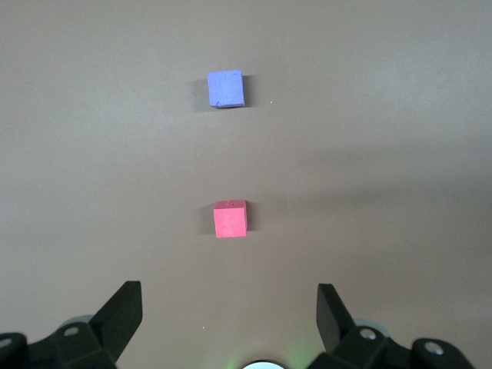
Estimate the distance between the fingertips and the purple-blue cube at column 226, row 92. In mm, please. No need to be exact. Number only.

439

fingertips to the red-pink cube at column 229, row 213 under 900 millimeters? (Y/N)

Y.

